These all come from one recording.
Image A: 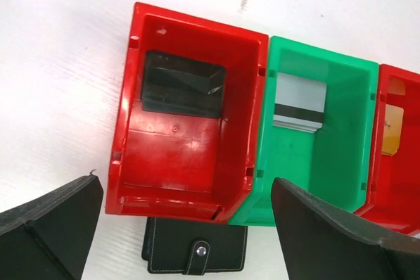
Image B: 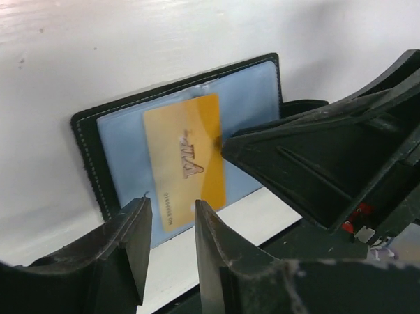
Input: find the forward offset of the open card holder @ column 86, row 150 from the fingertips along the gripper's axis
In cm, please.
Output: 3.1
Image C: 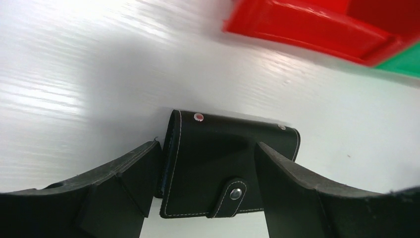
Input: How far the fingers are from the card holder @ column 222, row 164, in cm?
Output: 1.8
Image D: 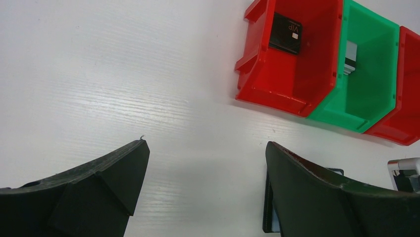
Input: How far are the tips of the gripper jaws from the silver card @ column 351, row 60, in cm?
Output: 37.4
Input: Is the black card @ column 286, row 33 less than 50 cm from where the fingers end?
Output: Yes
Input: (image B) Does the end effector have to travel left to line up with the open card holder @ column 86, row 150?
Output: Yes
